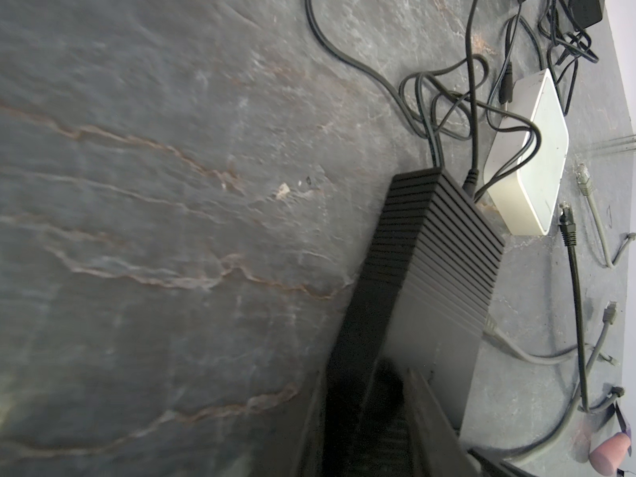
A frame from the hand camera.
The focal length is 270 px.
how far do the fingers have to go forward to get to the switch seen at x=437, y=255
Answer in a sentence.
In the pointing direction, the distance still to close between the jaws and the switch seen at x=437, y=255 is 0.036 metres.
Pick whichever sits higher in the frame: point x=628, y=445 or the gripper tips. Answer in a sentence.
The gripper tips are higher in the frame.
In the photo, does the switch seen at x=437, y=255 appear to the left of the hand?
No
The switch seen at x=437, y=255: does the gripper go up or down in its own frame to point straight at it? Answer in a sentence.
To aim directly at the switch seen at x=437, y=255, the end effector must shift, in its own frame, up.
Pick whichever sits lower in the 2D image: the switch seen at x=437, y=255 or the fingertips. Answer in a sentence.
The fingertips are lower in the 2D image.
